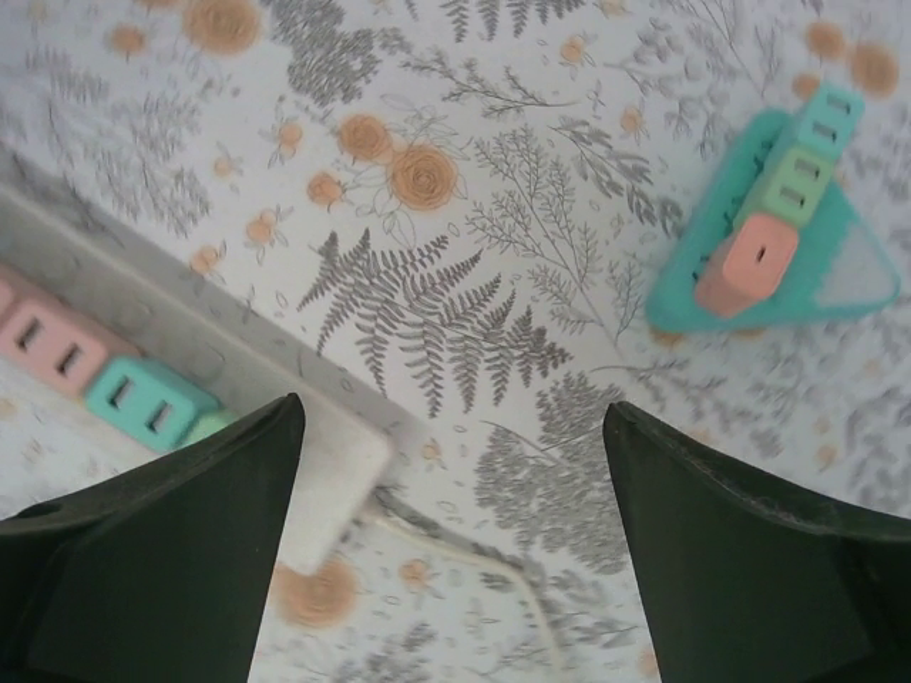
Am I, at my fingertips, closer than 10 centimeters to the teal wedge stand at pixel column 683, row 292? no
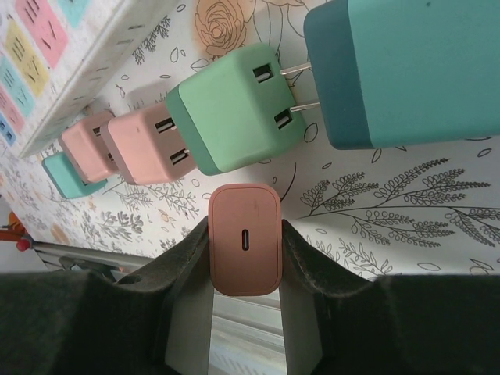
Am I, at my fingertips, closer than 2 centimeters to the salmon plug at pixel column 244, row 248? no
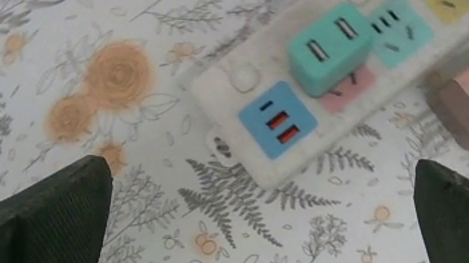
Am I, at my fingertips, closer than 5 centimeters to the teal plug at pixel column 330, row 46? no
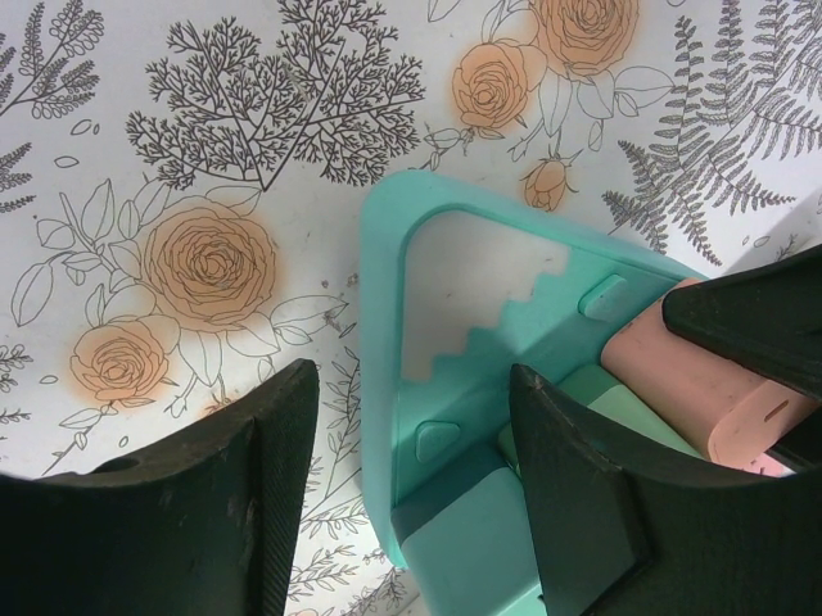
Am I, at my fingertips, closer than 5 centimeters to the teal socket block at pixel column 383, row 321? yes
